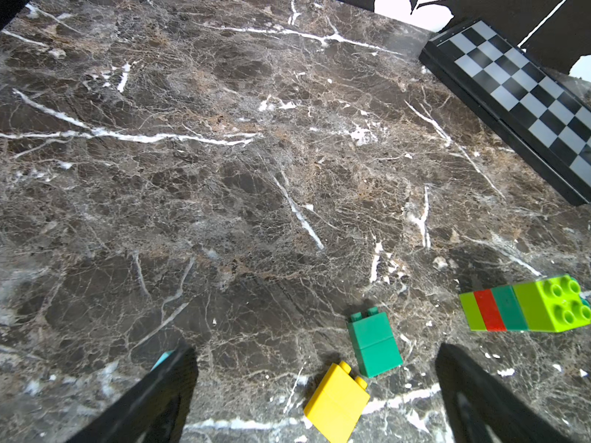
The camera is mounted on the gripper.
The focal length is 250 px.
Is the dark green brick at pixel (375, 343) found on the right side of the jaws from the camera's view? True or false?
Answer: True
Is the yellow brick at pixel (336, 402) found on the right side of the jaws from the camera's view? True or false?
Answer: True
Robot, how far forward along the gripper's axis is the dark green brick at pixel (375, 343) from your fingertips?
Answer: 7.2 centimeters
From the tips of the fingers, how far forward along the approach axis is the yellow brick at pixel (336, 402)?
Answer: 4.0 centimeters
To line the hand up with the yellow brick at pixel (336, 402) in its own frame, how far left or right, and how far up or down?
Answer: 1.7 centimeters right; 10.7 centimeters down
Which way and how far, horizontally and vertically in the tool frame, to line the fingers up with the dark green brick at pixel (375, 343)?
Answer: 5.0 centimeters right; 8.8 centimeters down
